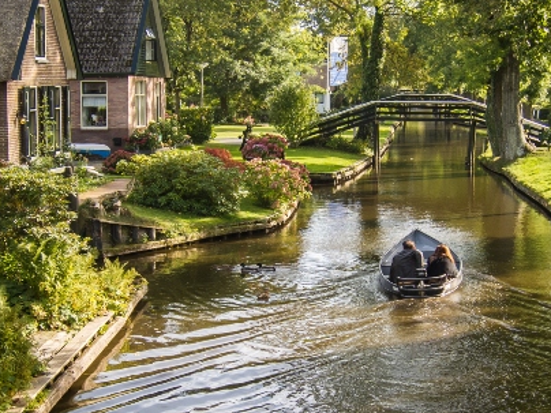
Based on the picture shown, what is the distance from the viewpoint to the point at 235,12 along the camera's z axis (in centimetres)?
6247

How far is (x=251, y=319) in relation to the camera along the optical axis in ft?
60.5

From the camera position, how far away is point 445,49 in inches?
2681

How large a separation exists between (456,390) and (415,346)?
2.20 m

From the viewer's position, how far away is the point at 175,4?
59.9 m

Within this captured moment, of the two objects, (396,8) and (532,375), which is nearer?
(532,375)

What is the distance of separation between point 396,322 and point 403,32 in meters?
42.0

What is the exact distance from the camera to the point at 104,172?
33.7 metres

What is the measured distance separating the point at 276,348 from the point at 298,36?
51936mm

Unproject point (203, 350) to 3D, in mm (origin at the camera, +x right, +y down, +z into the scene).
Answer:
(-1193, 2412, 16469)

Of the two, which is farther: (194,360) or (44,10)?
(44,10)

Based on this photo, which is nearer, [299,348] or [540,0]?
[299,348]

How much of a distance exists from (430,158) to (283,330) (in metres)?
38.7

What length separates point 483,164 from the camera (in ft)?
164

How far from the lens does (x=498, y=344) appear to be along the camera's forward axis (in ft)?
54.6

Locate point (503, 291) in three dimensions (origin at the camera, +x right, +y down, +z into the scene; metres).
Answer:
(4.81, 1.78, 20.70)

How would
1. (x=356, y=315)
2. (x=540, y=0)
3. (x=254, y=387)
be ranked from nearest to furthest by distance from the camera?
(x=254, y=387) → (x=356, y=315) → (x=540, y=0)

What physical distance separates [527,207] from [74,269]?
21183 mm

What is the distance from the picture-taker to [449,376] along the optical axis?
14820 millimetres

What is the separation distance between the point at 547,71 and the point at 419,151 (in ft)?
42.7

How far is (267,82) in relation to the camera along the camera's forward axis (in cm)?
6148

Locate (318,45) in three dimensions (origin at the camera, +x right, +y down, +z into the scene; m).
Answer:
(3.03, -11.33, 69.58)

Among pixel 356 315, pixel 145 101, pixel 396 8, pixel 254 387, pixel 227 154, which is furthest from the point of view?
pixel 396 8
